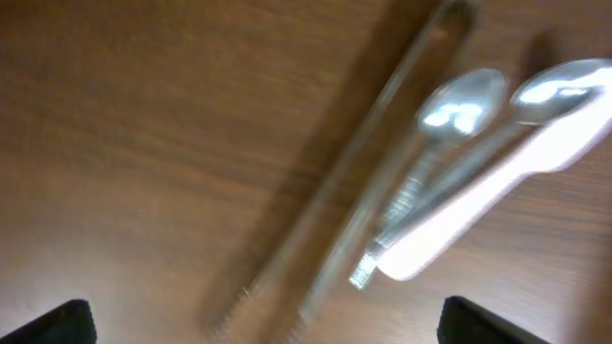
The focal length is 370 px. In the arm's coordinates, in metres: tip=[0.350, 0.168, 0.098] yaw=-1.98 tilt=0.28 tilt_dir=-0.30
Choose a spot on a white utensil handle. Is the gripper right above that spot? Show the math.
White utensil handle: at (429, 237)
Where the gripper would land: (273, 214)
Offset right in the image ≈ 0.088 m
Offset up in the image ≈ -0.012 m
Image right, in the arm's axes = (cos(yaw), sin(yaw)) = (cos(-1.98), sin(-1.98)) = (-0.398, -0.917)
Image up, in the arm's axes = (-sin(yaw), cos(yaw)) = (0.917, -0.398)
Move = offset right × image right + offset up × image up = 0.088 × (-0.398, -0.917) + (-0.012) × (0.917, -0.398) = (-0.046, -0.076) m
New position = tip + move = (0.350, 0.168) + (-0.046, -0.076) = (0.304, 0.092) m
Distance to move = √((-0.046)² + (-0.076)²) = 0.089 m
Lined up (within 0.02 m)? 0.089 ≥ 0.02, so no
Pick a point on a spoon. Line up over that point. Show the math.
Spoon: at (562, 97)
Where the gripper would land: (273, 214)
Offset right in the image ≈ 0.143 m
Offset up in the image ≈ 0.065 m
Image right, in the arm's axes = (cos(yaw), sin(yaw)) = (cos(-1.98), sin(-1.98)) = (-0.398, -0.917)
Image up, in the arm's axes = (-sin(yaw), cos(yaw)) = (0.917, -0.398)
Move = offset right × image right + offset up × image up = 0.143 × (-0.398, -0.917) + 0.065 × (0.917, -0.398) = (0.003, -0.157) m
New position = tip + move = (0.350, 0.168) + (0.003, -0.157) = (0.353, 0.011) m
Distance to move = √(0.003² + (-0.157)²) = 0.157 m
Already lined up (within 0.02 m)? 0.157 ≥ 0.02, so no
